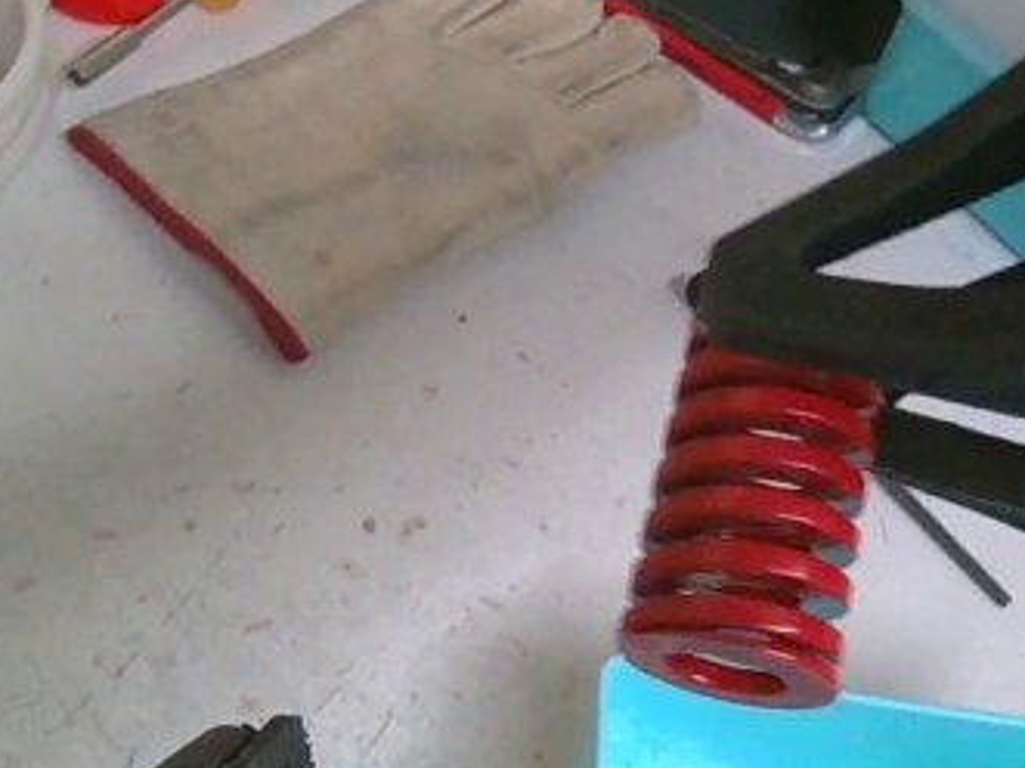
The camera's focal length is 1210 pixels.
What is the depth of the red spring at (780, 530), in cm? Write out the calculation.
True size ≈ 2.6 cm
Opposite edges: (658, 501), (856, 549)
Size in the image = √((856 - 658)² + (549 - 501)²) = 204 px
Distance from the camera = focal length · true size / size in the image = 1210 · 2.6 / 204 = 15.4 cm
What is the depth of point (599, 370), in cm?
46.0
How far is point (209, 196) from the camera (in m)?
0.433
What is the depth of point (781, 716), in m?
0.334
